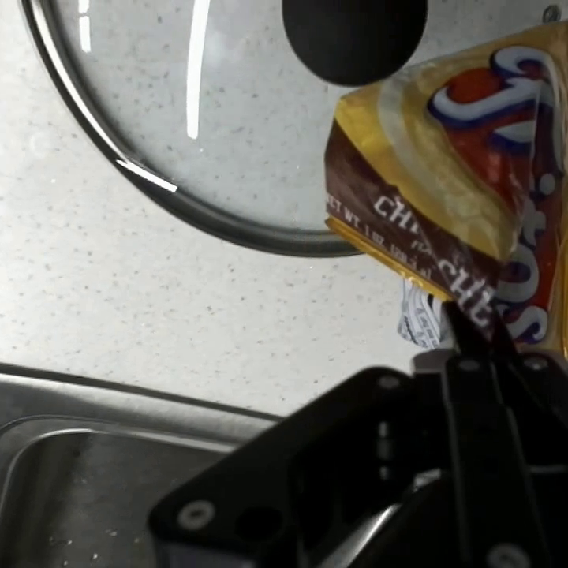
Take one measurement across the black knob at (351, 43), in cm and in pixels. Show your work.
Real size ~ 5.2 cm
Opposite edges: (290, 43), (418, 43)
Size in pixels = 418 - 290 = 128 px
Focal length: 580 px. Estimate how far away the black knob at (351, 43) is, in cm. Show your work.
Distance from the camera = focal length * real size / size in pixels = 580 * 5.2 / 128 = 23.6 cm
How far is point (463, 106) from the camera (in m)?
0.155
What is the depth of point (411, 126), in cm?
15.4
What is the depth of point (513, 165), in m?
0.149
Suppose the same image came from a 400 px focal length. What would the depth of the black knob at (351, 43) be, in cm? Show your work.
Distance from the camera = focal length * real size / size in pixels = 400 * 5.2 / 128 = 16.2 cm
